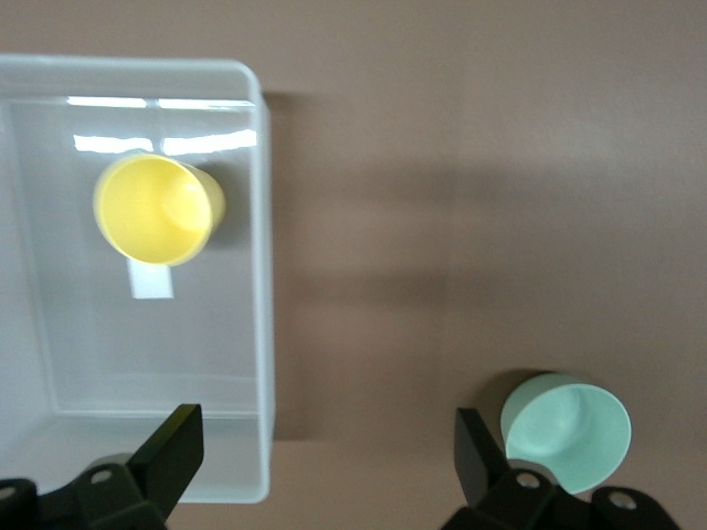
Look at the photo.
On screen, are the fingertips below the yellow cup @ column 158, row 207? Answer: yes
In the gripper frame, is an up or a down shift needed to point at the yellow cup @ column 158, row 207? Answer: up
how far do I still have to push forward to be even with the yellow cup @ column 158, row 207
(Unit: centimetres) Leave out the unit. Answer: 20.5
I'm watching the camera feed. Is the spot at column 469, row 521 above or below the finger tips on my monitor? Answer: below
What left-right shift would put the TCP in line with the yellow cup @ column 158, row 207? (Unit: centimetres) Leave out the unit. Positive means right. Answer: -15.8
